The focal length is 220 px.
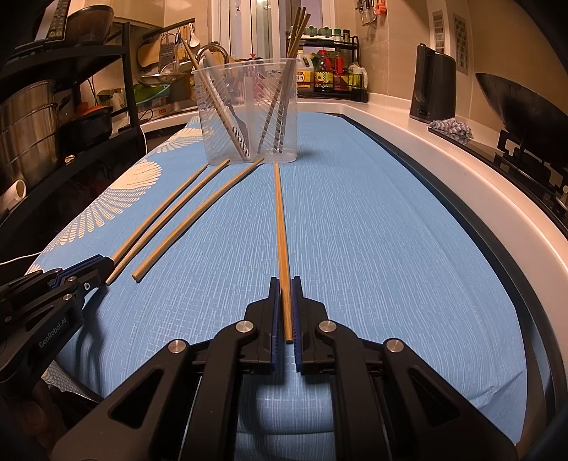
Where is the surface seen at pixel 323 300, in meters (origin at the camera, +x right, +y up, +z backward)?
(0.023, -0.041, -0.124)

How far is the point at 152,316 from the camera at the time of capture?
0.366ft

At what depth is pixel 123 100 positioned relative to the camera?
81.1cm

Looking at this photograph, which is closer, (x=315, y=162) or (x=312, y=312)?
(x=312, y=312)

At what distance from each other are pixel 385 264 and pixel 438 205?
5.49 inches

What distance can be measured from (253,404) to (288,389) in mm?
18

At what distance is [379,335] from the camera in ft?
0.333

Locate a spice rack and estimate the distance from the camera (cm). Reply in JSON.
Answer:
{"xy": [329, 71], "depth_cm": 89.1}

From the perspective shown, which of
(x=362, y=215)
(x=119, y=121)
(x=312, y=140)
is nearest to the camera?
(x=362, y=215)

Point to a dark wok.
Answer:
(525,113)

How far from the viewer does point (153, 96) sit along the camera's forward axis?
2.905 feet

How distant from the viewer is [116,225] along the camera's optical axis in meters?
0.198

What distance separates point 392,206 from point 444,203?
0.090 m

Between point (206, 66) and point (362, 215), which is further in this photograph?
point (206, 66)

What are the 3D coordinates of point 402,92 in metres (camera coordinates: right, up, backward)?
(0.503, 0.596, -0.685)

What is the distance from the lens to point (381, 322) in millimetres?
108

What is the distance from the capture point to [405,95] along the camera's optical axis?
0.693m

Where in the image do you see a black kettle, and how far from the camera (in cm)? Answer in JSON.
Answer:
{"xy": [432, 88], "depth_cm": 39.5}

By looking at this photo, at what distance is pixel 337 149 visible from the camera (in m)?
0.352

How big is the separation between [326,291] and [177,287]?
0.323 ft
